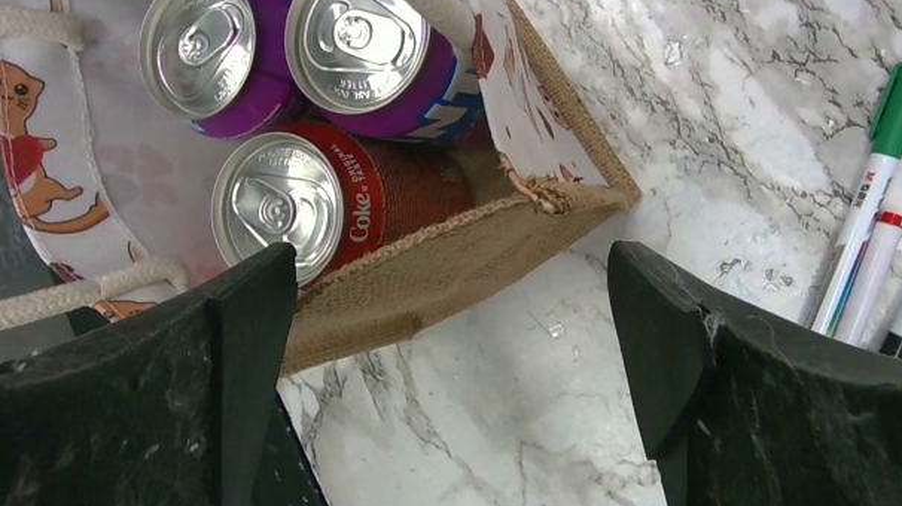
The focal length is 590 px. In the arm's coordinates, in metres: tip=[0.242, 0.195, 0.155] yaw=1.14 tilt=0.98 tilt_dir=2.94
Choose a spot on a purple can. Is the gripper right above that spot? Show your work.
Purple can: pixel (213, 64)
Going straight down, the gripper lands at: (452, 251)
Error right in the picture ≈ -0.101 m
Error up in the picture ≈ 0.064 m
Picture right, in the arm's axes = (cos(yaw), sin(yaw)) = (cos(1.14), sin(1.14)) = (0.418, 0.909)
Picture up, in the arm's axes = (-sin(yaw), cos(yaw)) = (-0.909, 0.418)
Move = error right · picture right + error up · picture up = -0.101 · (0.418, 0.909) + 0.064 · (-0.909, 0.418) = (-0.100, -0.065) m
Goal = tip + move = (0.242, 0.195) + (-0.100, -0.065) = (0.142, 0.130) m
Distance to move = √((-0.100)² + (-0.065)²) = 0.119 m
Lined up (within 0.02 m)? 0.119 ≥ 0.02, so no
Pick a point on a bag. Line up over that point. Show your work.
Bag: pixel (124, 177)
Going straight down, the gripper lands at: (452, 251)
Error right in the picture ≈ -0.153 m
Error up in the picture ≈ 0.024 m
Picture right, in the arm's axes = (cos(yaw), sin(yaw)) = (cos(1.14), sin(1.14)) = (0.418, 0.909)
Picture up, in the arm's axes = (-sin(yaw), cos(yaw)) = (-0.909, 0.418)
Move = error right · picture right + error up · picture up = -0.153 · (0.418, 0.909) + 0.024 · (-0.909, 0.418) = (-0.086, -0.129) m
Goal = tip + move = (0.242, 0.195) + (-0.086, -0.129) = (0.156, 0.066) m
Distance to move = √((-0.086)² + (-0.129)²) = 0.155 m
Lined up before moving (within 0.02 m)? 0.155 ≥ 0.02, so no
